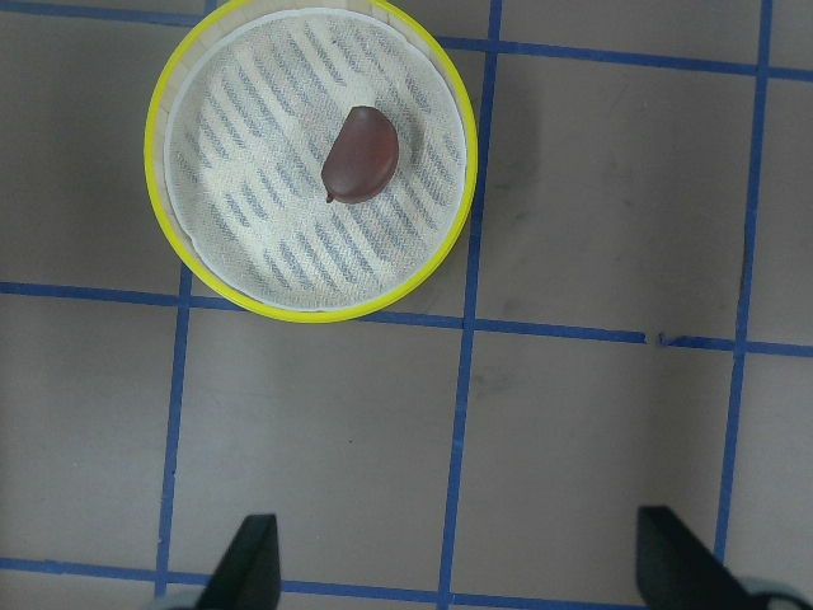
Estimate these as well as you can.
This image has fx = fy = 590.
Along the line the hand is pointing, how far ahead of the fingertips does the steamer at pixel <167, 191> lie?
25.7 cm.

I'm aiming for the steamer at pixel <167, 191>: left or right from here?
Left.

